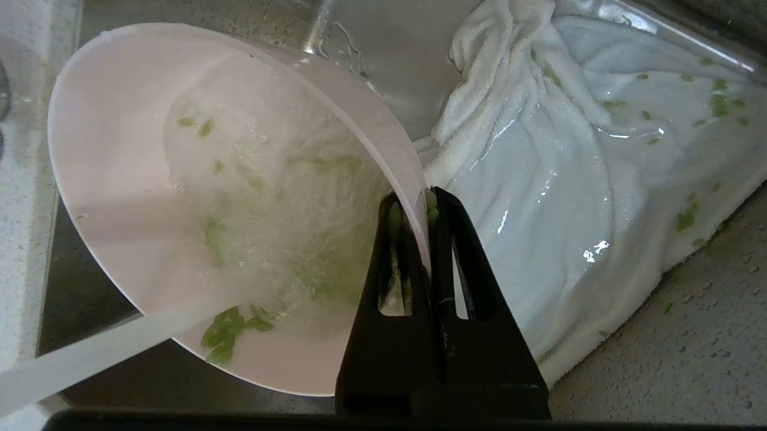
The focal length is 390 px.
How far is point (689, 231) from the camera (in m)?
0.285
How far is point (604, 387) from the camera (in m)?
0.291
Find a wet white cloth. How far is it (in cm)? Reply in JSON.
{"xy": [569, 179], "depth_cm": 31.1}
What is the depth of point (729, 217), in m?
0.276
